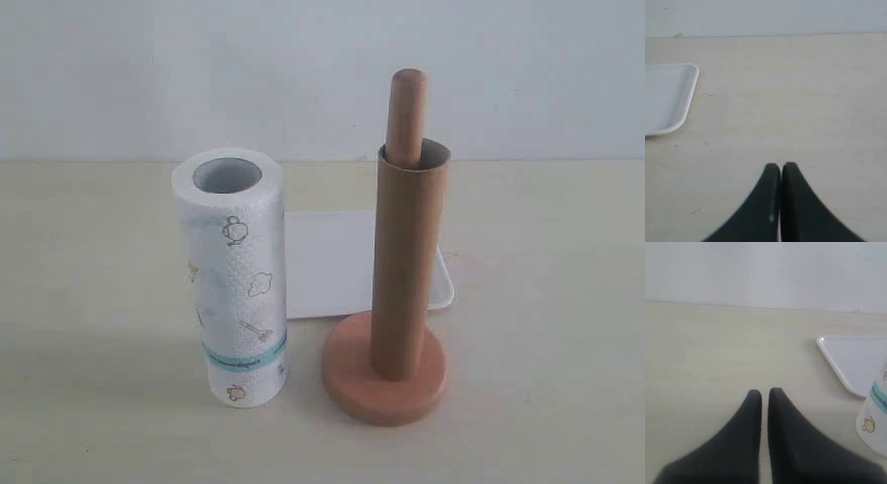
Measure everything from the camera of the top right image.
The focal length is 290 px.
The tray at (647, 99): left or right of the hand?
Left.
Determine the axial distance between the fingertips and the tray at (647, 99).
0.349 m.
